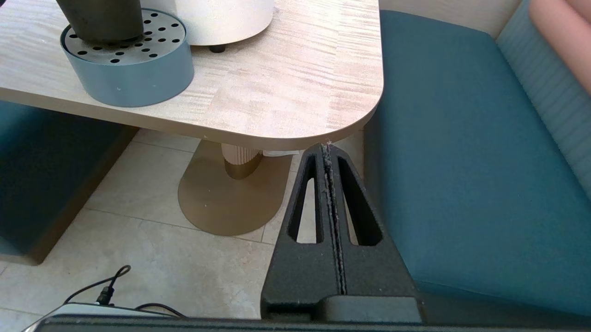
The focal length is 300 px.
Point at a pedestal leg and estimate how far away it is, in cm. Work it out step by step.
Location: (232, 181)
Endpoints: (180, 182), (282, 200)
Size in the image = √((282 − 180)² + (200 − 182)²) = 104 px
Physical size ≈ 40.1 cm
Distance from the camera = focal length × physical size ÷ size in the image = 300 × 40.1 ÷ 104 = 115.7 cm
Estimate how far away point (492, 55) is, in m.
1.035
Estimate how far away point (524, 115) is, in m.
0.857
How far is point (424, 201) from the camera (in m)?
0.624
